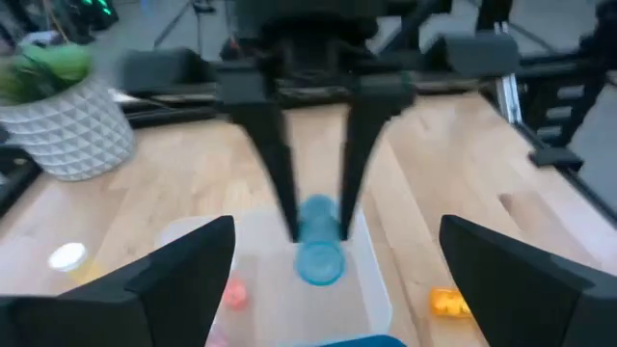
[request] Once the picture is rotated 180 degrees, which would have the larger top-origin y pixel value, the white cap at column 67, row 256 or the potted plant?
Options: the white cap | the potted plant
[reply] the potted plant
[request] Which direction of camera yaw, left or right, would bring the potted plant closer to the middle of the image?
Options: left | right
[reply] left
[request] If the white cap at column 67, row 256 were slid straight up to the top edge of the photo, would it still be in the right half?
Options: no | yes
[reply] no
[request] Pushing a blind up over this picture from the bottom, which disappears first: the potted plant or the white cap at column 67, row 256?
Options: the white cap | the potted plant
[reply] the white cap
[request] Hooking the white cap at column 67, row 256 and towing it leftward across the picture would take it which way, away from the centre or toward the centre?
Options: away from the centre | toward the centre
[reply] away from the centre
